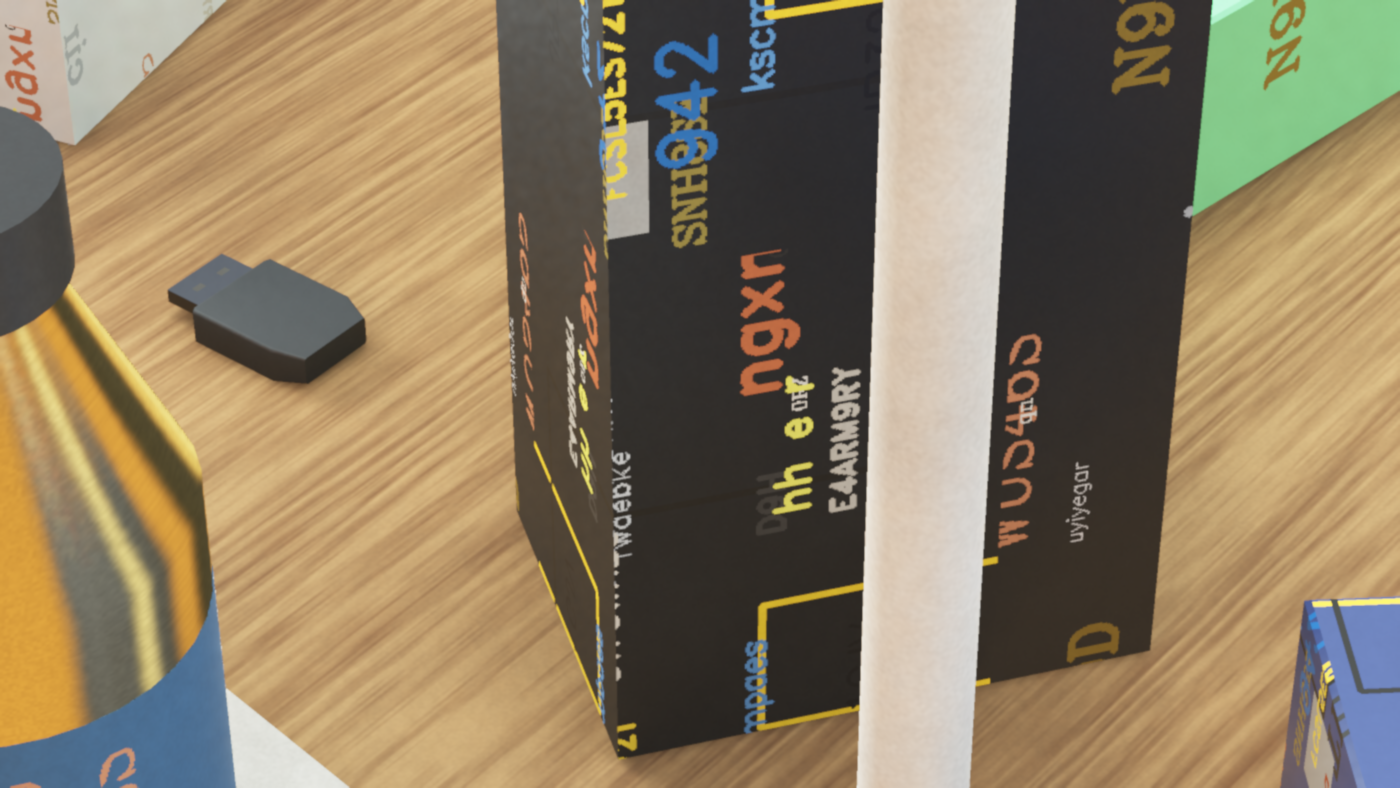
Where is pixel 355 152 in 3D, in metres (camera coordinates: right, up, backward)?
(-0.065, 0.046, -0.703)

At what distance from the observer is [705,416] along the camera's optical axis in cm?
53.3

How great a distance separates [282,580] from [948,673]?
0.701 feet

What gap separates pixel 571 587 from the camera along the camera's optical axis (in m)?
0.581

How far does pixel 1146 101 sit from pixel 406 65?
0.239 metres

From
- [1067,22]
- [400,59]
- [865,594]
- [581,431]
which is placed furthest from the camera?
[400,59]

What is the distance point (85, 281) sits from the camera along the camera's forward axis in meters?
0.670

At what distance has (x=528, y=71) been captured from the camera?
0.542 meters

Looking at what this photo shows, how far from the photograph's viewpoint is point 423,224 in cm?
68.4

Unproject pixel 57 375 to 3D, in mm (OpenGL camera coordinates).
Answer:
(-71, 2, -410)

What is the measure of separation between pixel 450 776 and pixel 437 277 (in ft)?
0.430

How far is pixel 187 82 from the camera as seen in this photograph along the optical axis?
28.44 inches

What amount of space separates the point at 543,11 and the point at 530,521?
0.111 meters

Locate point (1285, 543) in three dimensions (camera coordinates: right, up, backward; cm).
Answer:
(9.7, -2.5, -61.1)

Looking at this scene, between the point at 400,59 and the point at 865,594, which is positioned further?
the point at 400,59

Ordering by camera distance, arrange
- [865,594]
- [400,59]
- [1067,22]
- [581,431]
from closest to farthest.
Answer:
1. [865,594]
2. [1067,22]
3. [581,431]
4. [400,59]

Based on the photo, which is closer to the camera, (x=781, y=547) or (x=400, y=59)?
(x=781, y=547)

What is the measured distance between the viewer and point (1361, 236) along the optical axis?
0.680 m

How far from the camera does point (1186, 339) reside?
0.655 m

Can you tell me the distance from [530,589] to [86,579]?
0.193 m

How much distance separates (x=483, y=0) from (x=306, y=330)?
0.124 metres

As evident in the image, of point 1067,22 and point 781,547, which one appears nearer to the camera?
point 1067,22

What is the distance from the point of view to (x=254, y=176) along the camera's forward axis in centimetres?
69.6
